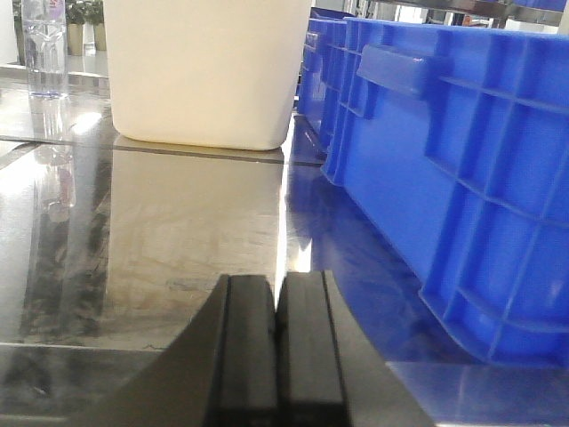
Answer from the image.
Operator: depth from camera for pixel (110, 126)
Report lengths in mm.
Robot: 591 mm
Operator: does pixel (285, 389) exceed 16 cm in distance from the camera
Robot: no
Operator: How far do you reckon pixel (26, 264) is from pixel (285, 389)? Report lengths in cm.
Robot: 26.2 cm
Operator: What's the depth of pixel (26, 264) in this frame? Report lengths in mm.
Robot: 282 mm
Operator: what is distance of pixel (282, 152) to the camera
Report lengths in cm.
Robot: 57.1 cm
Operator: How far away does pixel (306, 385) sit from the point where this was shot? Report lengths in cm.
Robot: 7.4 cm
